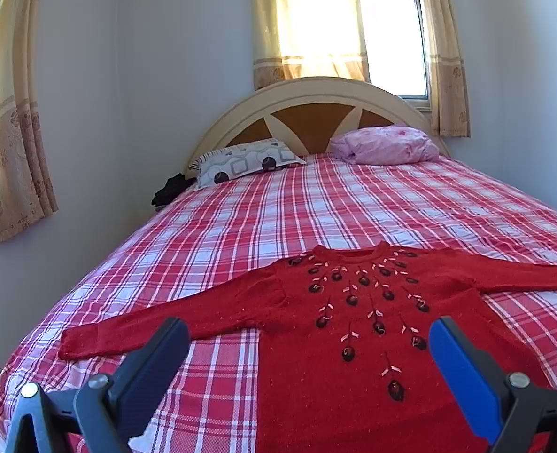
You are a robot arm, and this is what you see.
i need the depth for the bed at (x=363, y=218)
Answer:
31.9 inches
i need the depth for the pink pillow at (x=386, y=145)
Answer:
57.4 inches
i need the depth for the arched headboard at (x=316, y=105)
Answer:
71.7 inches
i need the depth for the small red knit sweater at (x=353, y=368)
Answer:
13.0 inches
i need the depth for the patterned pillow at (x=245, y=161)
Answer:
60.6 inches
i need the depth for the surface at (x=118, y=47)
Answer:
68.8 inches
